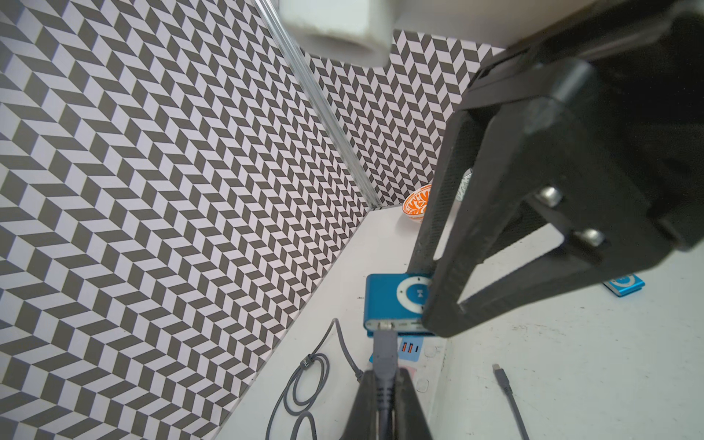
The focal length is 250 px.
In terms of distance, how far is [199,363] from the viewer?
443mm

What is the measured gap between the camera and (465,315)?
0.102m

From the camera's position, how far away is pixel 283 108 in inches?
22.99

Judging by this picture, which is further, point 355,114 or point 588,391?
point 355,114

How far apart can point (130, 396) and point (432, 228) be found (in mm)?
529

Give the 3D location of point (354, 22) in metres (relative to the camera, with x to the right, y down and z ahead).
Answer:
(-0.005, -0.055, 0.067)

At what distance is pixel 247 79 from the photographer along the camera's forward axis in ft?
1.708

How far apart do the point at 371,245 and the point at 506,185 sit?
55.2cm

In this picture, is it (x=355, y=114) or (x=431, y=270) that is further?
(x=355, y=114)

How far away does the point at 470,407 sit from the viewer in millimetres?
290

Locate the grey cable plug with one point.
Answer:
(385, 347)

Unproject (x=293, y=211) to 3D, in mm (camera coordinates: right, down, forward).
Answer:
(-193, -57, 598)

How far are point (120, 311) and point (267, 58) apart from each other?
53.4 centimetres

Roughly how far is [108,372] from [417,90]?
71.7cm

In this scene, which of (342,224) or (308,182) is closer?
(308,182)

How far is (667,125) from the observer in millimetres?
61

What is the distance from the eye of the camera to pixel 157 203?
0.409 m

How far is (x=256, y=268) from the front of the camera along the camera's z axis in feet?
1.731
